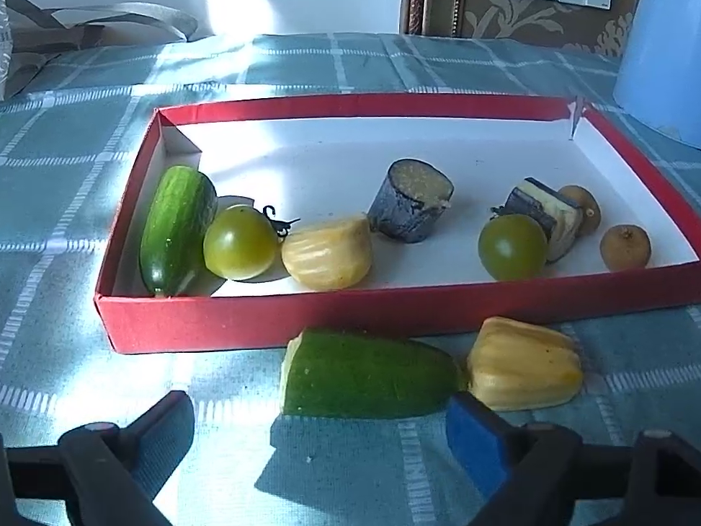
A gripper closing on the green round tomato at <239, 242> needs an opening of about 3 centimetres.
The green round tomato at <239, 242> lies at roughly 24 centimetres from the camera.
